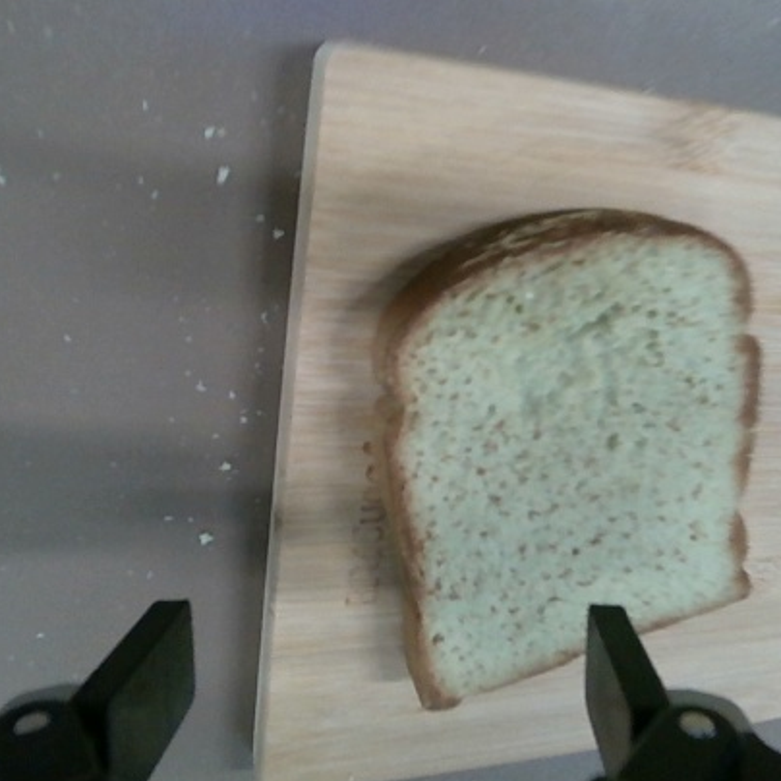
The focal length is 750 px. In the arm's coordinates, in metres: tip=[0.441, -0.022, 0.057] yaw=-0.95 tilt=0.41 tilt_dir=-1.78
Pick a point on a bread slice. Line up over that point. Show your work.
Bread slice: at (567, 362)
Going straight down, the gripper lands at: (351, 498)
Gap right in the image ≈ 0.054 m
Gap up in the image ≈ 0.043 m
Image right, in the arm's axes = (cos(yaw), sin(yaw)) = (cos(-0.95), sin(-0.95)) = (0.582, -0.813)
Image up, in the arm's axes = (-sin(yaw), cos(yaw)) = (0.813, 0.582)
Move = gap right × image right + gap up × image up = 0.054 × (0.582, -0.813) + 0.043 × (0.813, 0.582) = (0.066, -0.019) m
Goal = tip + move = (0.441, -0.022) + (0.066, -0.019) = (0.507, -0.041) m
Distance to move = √(0.066² + (-0.019)²) = 0.069 m
Lined up before the move (within 0.02 m)? 0.069 ≥ 0.02, so no
